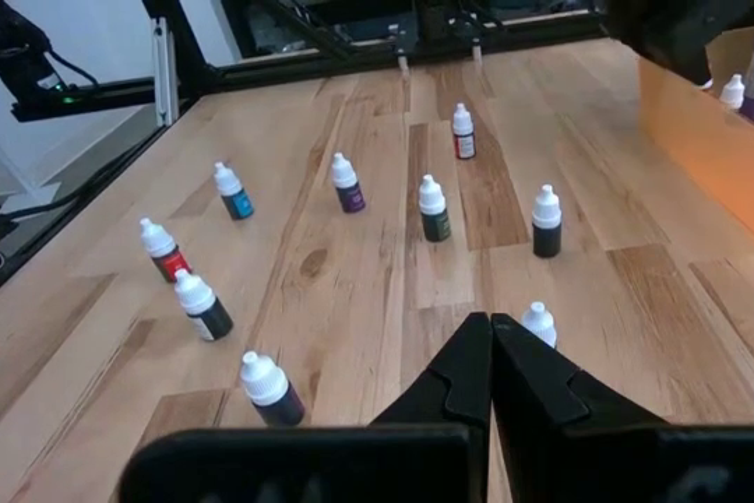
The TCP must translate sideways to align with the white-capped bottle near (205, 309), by 149 mm to the left.
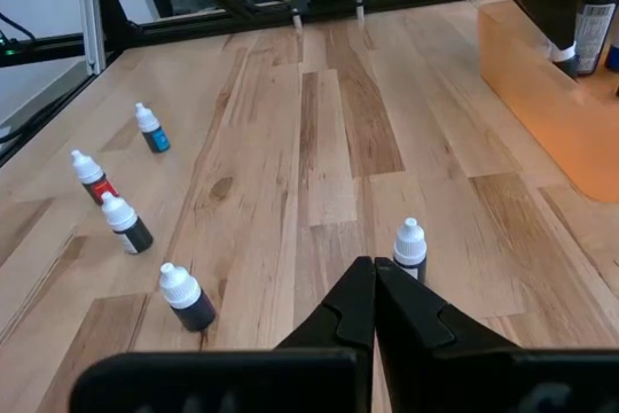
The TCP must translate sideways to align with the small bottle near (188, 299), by 89 mm to the left.
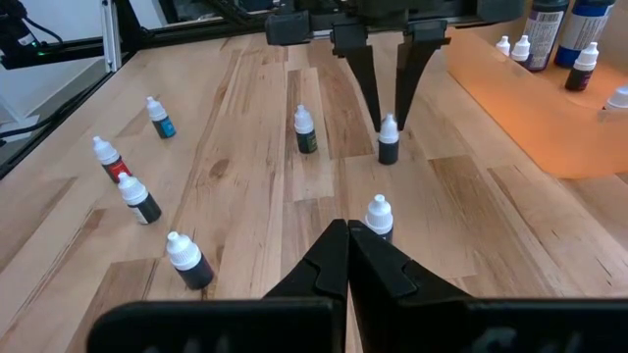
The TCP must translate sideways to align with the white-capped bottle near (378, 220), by 28 mm to the right.
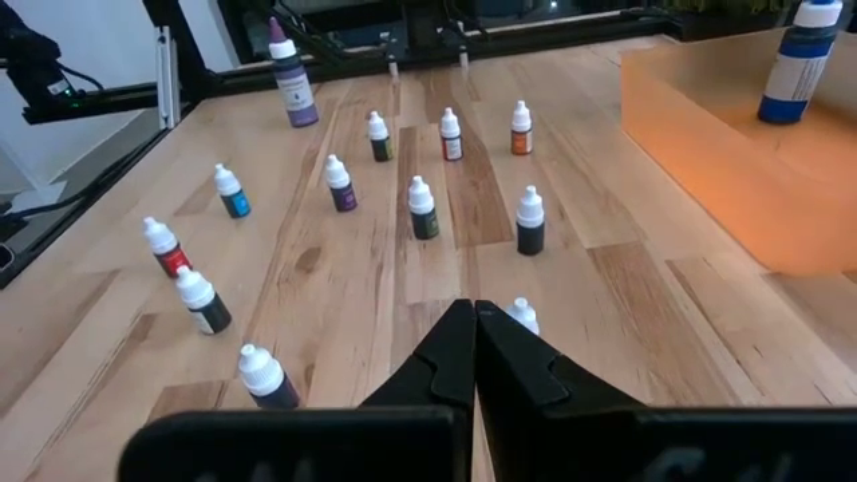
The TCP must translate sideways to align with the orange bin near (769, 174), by 176 mm to the right.
